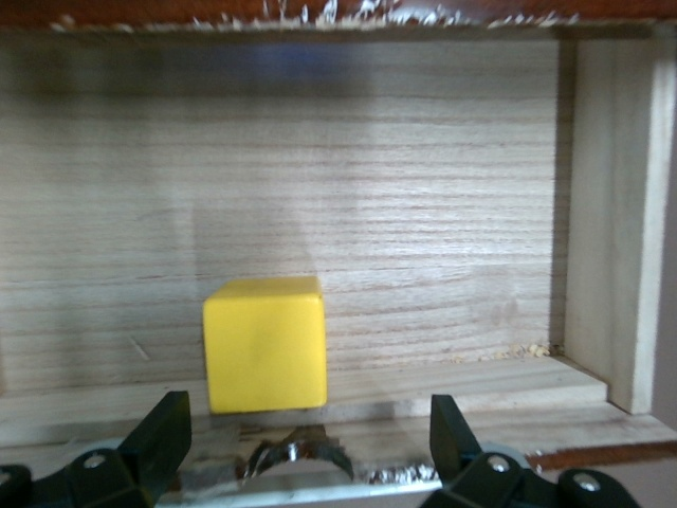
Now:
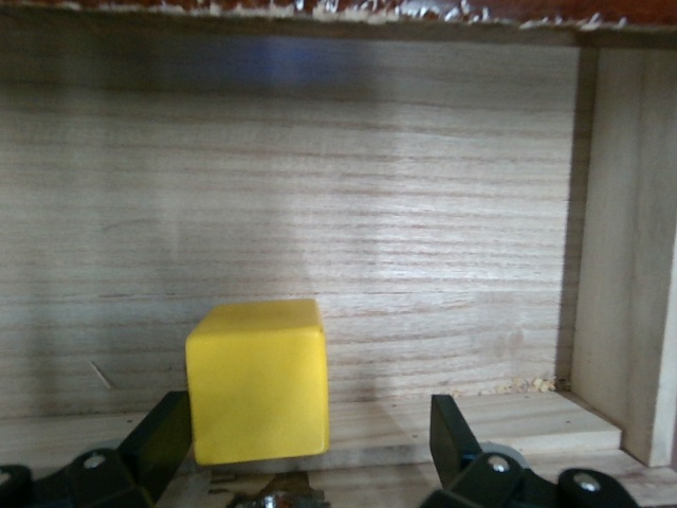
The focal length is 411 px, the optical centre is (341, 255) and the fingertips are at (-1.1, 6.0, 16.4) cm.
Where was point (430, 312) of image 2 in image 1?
[430, 285]
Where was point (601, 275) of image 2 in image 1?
[586, 246]
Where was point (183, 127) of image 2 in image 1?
[204, 126]
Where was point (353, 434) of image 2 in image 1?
[364, 393]
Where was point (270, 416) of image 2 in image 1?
[275, 372]
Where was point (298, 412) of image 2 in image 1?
[300, 369]
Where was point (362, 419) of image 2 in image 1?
[372, 382]
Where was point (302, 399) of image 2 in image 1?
[302, 358]
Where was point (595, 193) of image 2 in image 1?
[578, 171]
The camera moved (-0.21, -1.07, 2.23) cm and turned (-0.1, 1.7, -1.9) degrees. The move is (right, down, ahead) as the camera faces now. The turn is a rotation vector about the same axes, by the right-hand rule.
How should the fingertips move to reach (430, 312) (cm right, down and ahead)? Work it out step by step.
Match in image 1: (430, 285)
Lens distortion: small
With the camera's turn undone = (430, 285) rotated by (0.1, -1.7, 1.9) degrees = (416, 287)
Shift in y = 287 - 312 = -25 px
Pixels from centre = 287 - 255 = 32 px
Depth = (focal length * move down - pixels from centre * move ahead) / shift = (411 * (-1.07) - 32 * 2.23) / (-25) = (-439.77 - 71.36) / (-25) = -511.13 / (-25) = 20.4 cm
Right of the camera = (x - centre x) * depth / focal length = (430 - 341) * 20.4 / 411 = 4.4 cm
Down from the camera = (y - centre y) * depth / focal length = (312 - 255) * 20.4 / 411 = 2.8 cm
From the fingertips = (right, down, depth) - fingertips = (4.4, 2.8, 20.4) - (-1.1, 6.0, 16.4) = (5.5, -3.2, 4.0) cm
Between the fingers? no
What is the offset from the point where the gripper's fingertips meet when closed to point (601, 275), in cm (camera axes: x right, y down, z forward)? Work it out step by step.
Match in image 1: (586, 246)
Lens distortion: small
With the camera's turn undone = (586, 246) rotated by (0.1, -1.7, 1.9) degrees = (570, 253)
Shift in x = 570 - 601 = -31 px
Pixels from centre = 570 - 341 = 229 px
Depth = (focal length * move right - pixels from centre * move ahead) / shift = (411 * (-0.21) - 229 * 2.23) / (-31) = (-86.31 - 510.67) / (-31) = -596.98 / (-31) = 19.3 cm
Right of the camera ≈ 12.4 cm
Down from the camera ≈ 1.0 cm
From the fingertips = (right, down, depth) - fingertips = (12.4, 1.0, 19.3) - (-1.1, 6.0, 16.4) = (13.5, -5.0, 2.9) cm
Between the fingers? no
